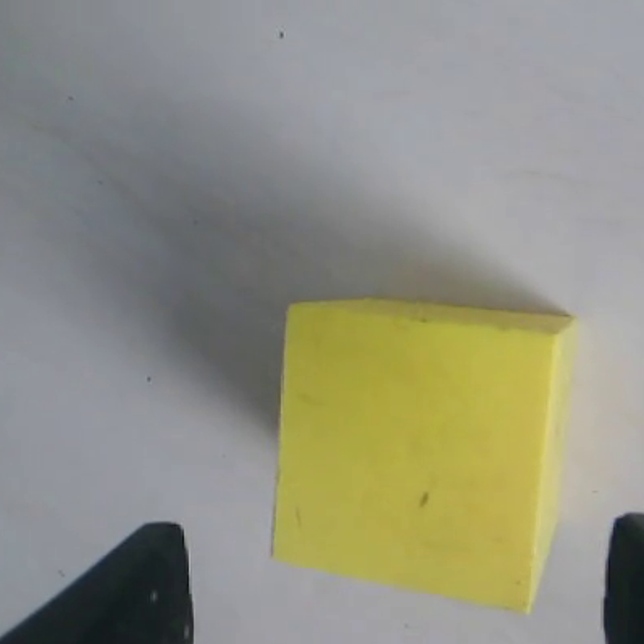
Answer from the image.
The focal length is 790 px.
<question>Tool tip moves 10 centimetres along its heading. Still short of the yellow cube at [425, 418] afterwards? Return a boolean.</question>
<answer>false</answer>
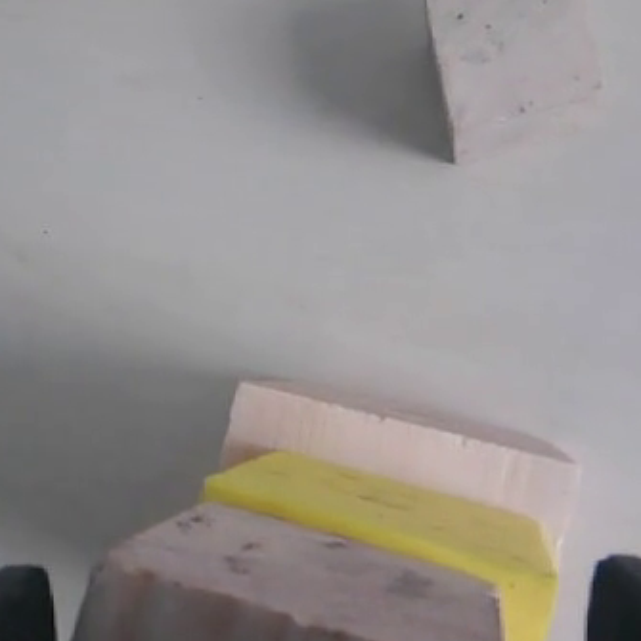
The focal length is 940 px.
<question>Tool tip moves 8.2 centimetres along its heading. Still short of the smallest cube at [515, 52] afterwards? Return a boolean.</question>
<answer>true</answer>
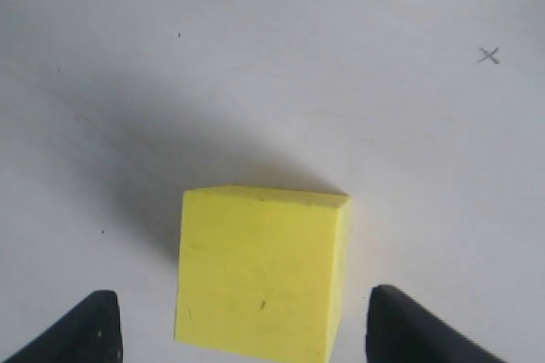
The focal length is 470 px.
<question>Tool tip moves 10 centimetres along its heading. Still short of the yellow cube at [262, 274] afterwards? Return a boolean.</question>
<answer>false</answer>
